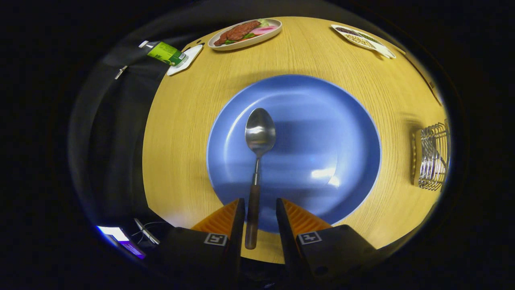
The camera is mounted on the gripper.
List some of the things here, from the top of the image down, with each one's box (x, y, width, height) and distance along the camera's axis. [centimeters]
blue plate: [206, 75, 175, 157], 13.5 cm
metal spoon: [245, 108, 31, 141], 14.5 cm

